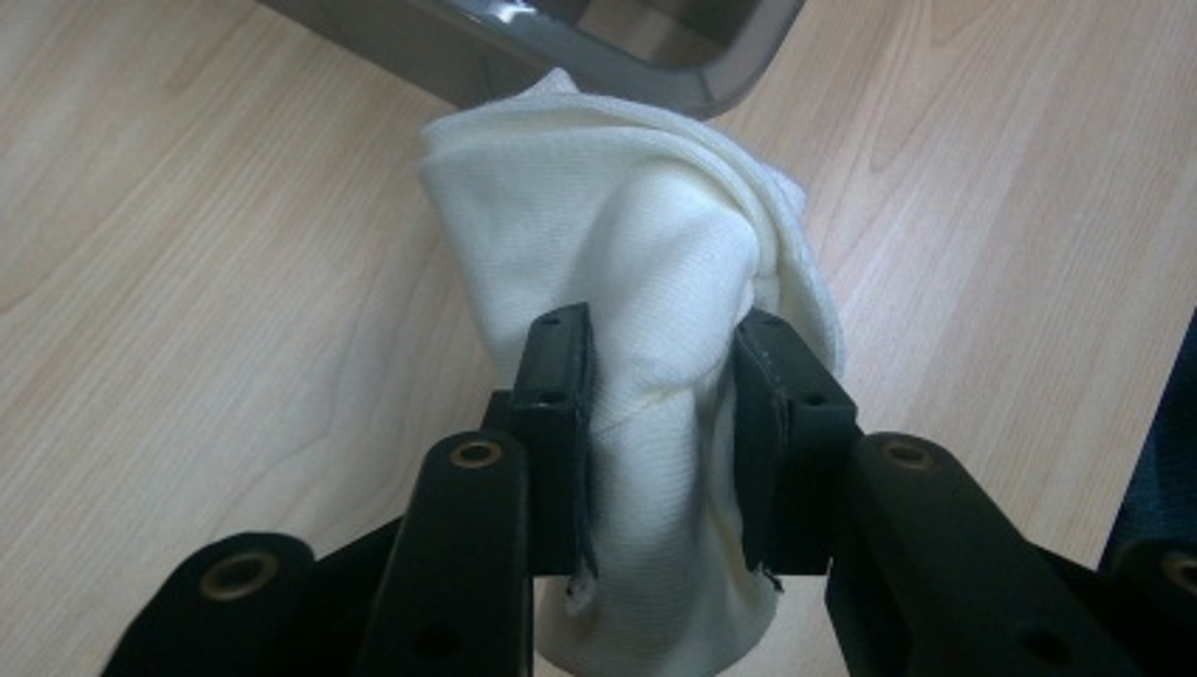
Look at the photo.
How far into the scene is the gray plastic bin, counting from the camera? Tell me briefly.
Estimated at 0.221 meters.

